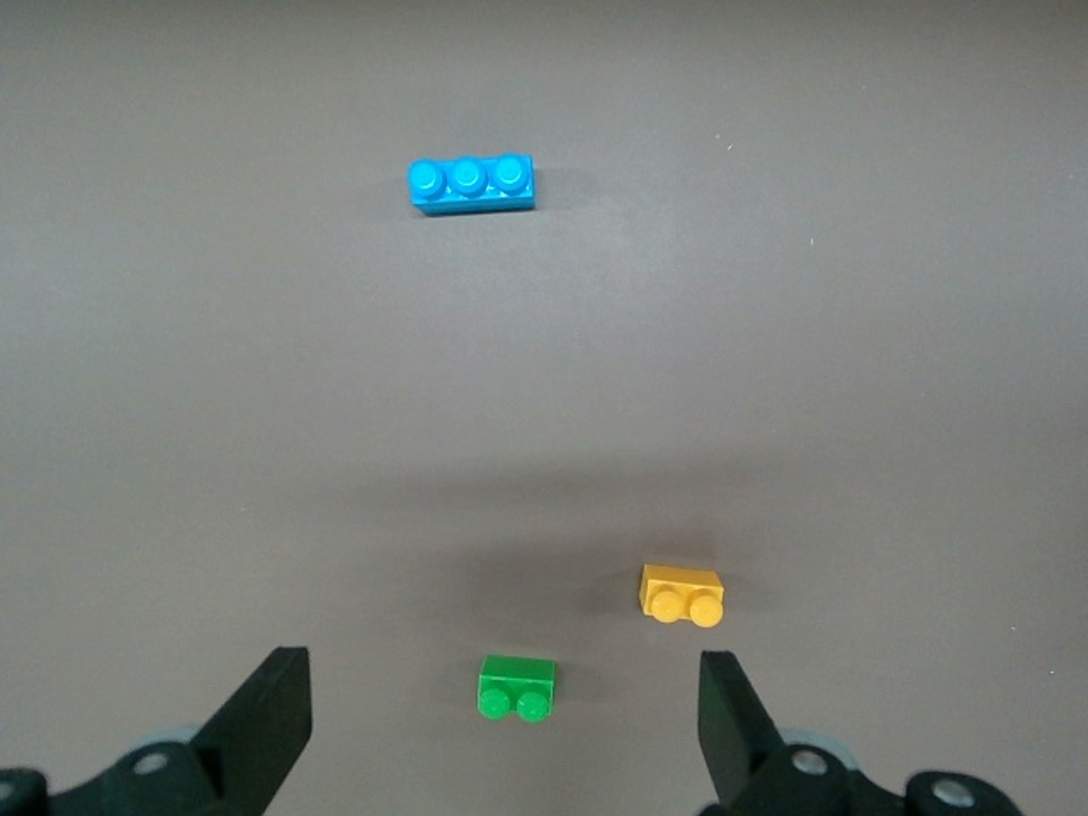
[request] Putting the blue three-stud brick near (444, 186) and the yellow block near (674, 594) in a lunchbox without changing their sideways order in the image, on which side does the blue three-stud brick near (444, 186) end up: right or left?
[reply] Left
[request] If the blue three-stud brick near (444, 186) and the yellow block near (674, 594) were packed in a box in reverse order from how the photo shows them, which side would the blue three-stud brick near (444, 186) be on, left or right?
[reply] Right
